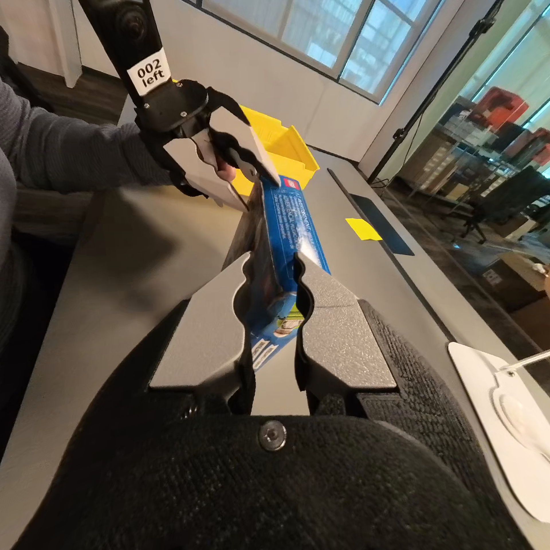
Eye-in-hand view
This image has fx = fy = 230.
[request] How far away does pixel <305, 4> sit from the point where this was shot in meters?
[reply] 2.17 meters.
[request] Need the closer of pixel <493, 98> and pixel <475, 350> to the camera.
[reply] Pixel <475, 350>.
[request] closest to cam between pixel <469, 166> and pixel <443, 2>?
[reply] Pixel <443, 2>.
